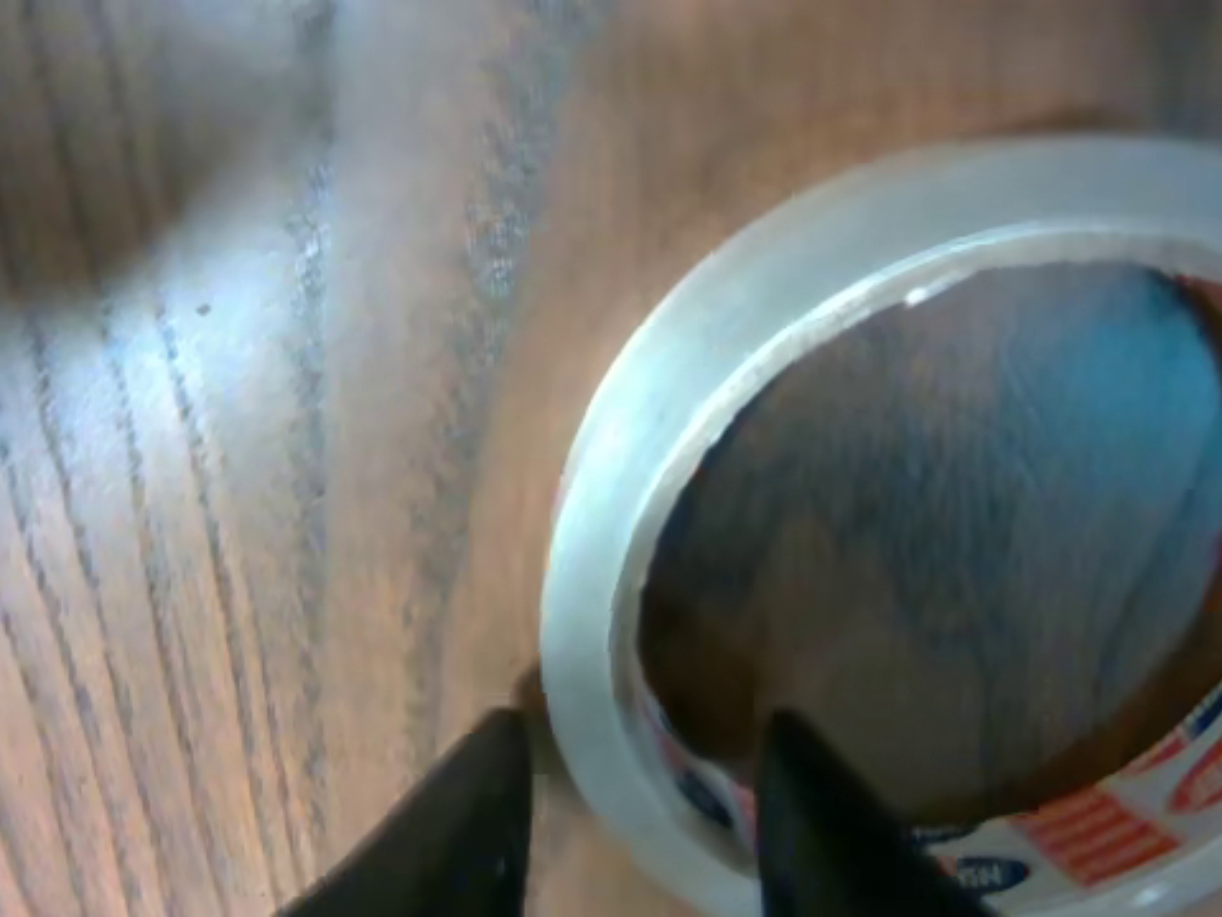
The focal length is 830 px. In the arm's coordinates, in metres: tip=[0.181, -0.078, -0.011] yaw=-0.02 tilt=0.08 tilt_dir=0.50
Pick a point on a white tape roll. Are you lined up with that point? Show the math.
White tape roll: pixel (1182, 207)
Where the gripper would land: (630, 751)
Offset right in the image ≈ 0.049 m
Offset up in the image ≈ 0.061 m
Image right, in the arm's axes = (cos(yaw), sin(yaw)) = (cos(-0.02), sin(-0.02)) = (1.000, -0.020)
Image up, in the arm's axes = (-sin(yaw), cos(yaw)) = (0.020, 1.000)
Move = offset right × image right + offset up × image up = 0.049 × (1.000, -0.020) + 0.061 × (0.020, 1.000) = (0.050, 0.060) m
Goal = tip + move = (0.181, -0.078) + (0.050, 0.060) = (0.231, -0.018) m
Distance to move = √(0.050² + 0.060²) = 0.078 m
Lined up (within 0.02 m)? 0.078 ≥ 0.02, so no
